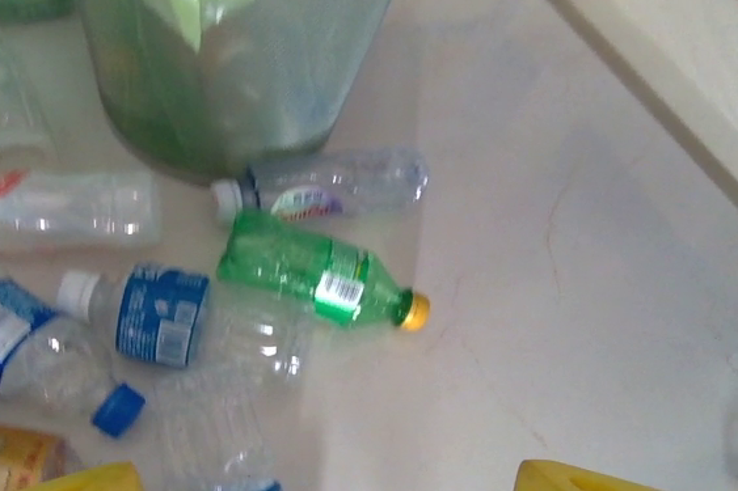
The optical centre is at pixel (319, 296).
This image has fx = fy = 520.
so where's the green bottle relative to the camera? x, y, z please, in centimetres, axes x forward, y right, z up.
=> (35.5, -3.3, 2.9)
